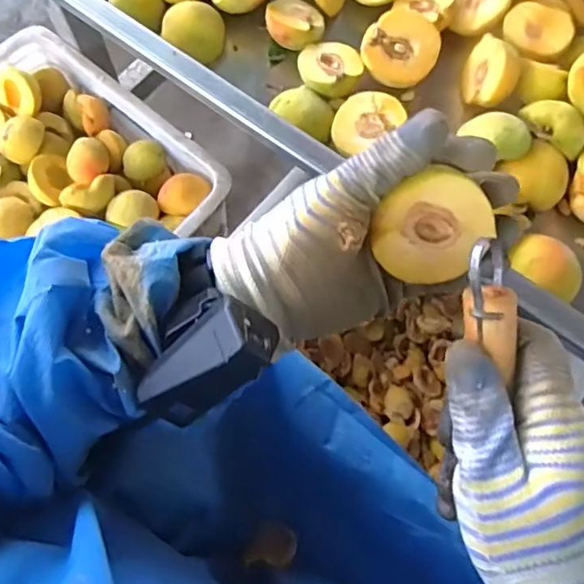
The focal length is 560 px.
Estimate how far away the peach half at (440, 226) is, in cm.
30.4
